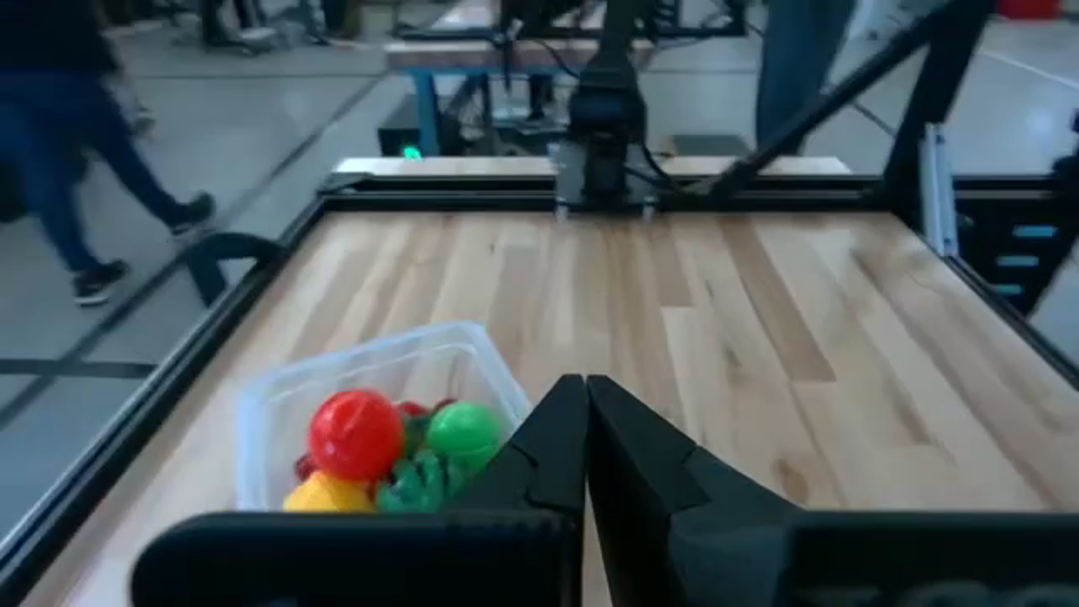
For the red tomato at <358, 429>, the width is 52 millimetres.
